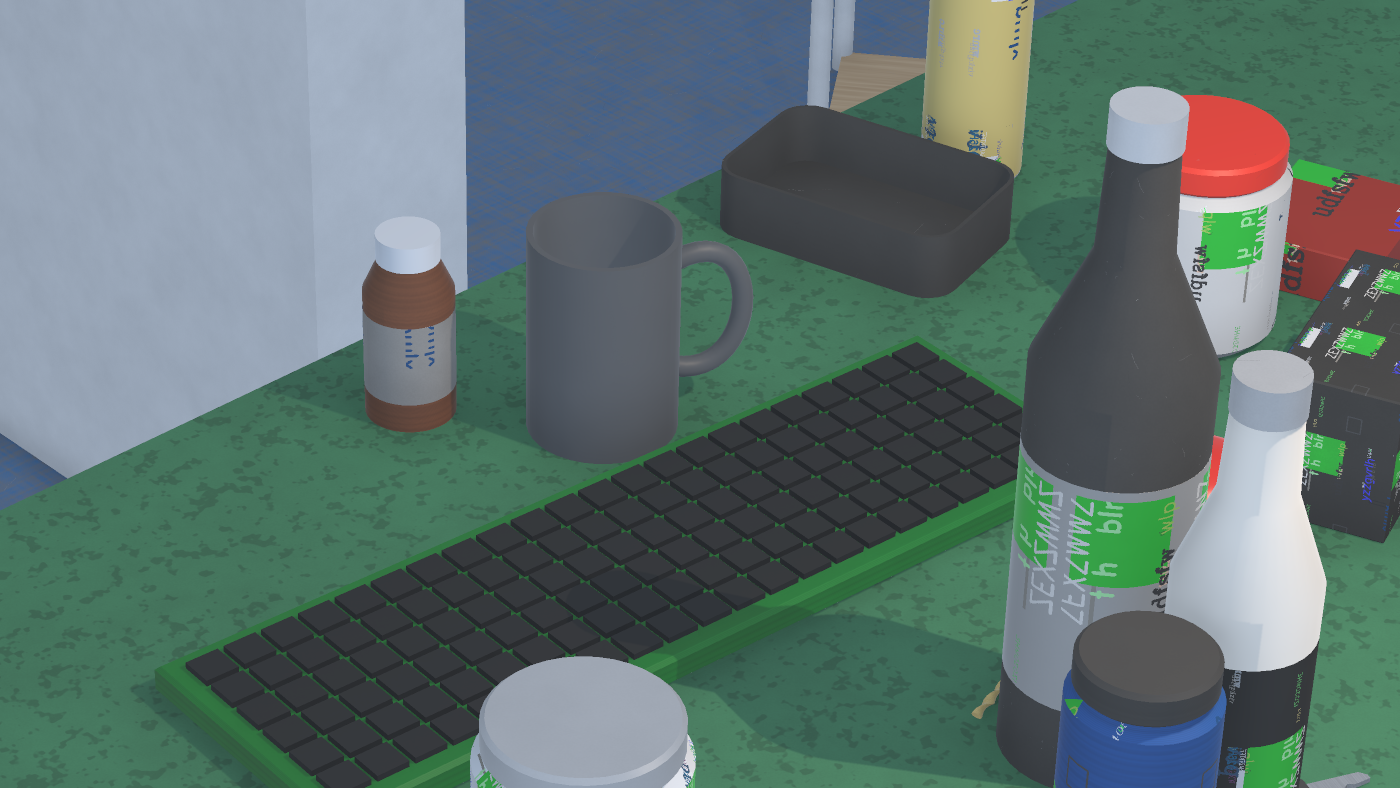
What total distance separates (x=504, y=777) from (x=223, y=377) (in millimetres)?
1559

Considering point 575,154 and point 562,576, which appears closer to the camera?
point 562,576

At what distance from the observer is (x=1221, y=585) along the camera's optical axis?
4.747 ft

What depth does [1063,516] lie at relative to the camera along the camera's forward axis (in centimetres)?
151.0

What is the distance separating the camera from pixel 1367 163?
6.656ft

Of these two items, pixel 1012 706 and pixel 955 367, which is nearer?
pixel 1012 706

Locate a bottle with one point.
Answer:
(409, 329)

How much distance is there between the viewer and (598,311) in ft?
5.668

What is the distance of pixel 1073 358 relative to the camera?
148.1 centimetres

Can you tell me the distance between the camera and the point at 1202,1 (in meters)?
2.182

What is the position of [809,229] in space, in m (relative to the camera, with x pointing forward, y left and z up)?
(1.919, -0.055, 0.082)

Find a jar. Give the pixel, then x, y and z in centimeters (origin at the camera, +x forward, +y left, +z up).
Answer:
[1142, 705], at (140.7, -16.2, -11.4)

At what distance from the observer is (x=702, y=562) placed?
66.12 inches

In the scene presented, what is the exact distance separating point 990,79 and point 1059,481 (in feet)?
1.608

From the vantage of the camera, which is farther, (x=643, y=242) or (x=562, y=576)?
(x=643, y=242)

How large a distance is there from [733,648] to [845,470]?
0.130 m

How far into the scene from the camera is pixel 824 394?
5.891ft

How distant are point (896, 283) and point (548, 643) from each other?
0.360m

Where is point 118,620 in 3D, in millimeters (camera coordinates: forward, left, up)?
(1662, 252, -98)
